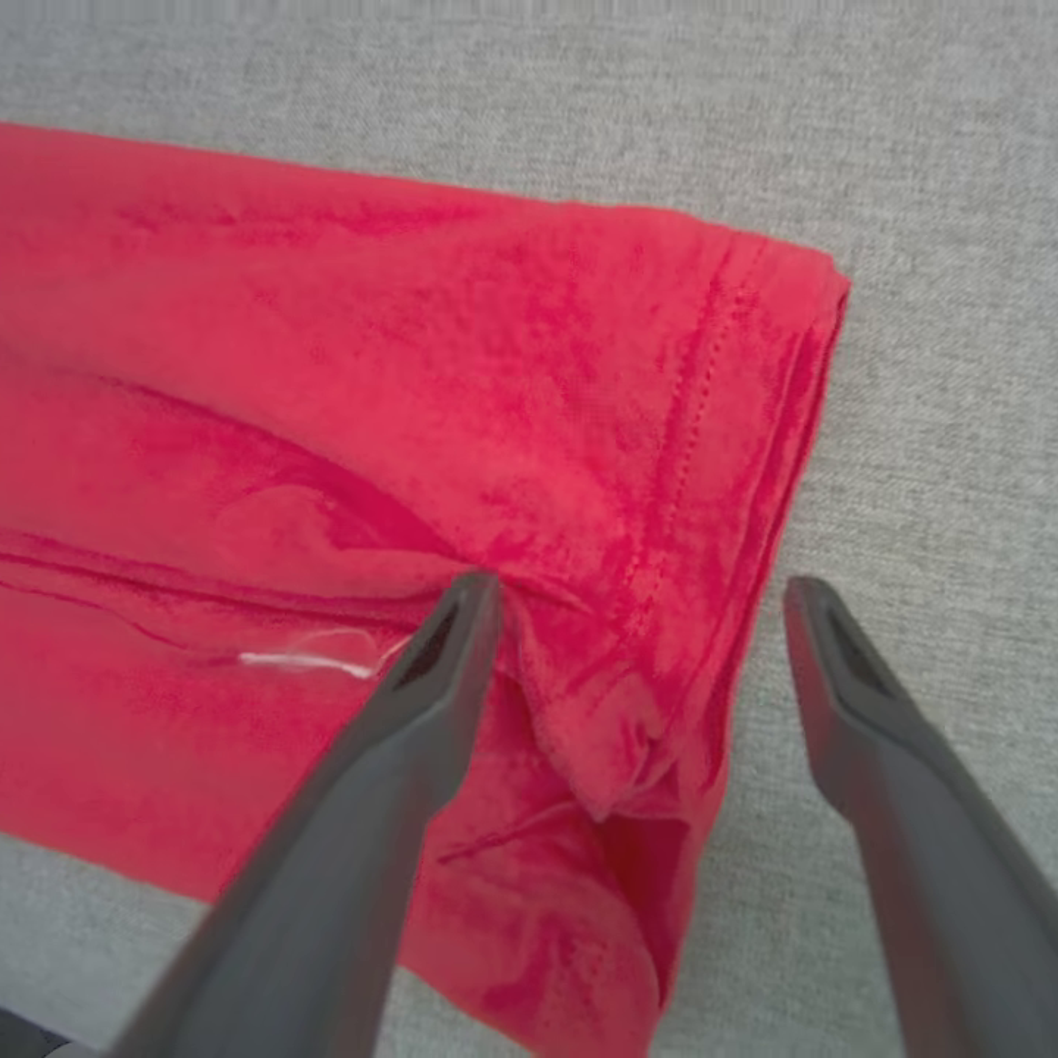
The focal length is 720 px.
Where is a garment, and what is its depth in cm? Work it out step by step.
Pixel: (128, 398)
Edges: (94, 860), (270, 163)
Span in the image = sqrt((270 - 94)^2 + (860 - 163)^2) = 719 px
Real span: about 15.1 cm
Distance = focal length * real span / span in the image = 720 * 15.1 / 719 = 15.1 cm
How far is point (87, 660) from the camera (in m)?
0.148
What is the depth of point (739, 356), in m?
0.119
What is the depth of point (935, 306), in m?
0.129
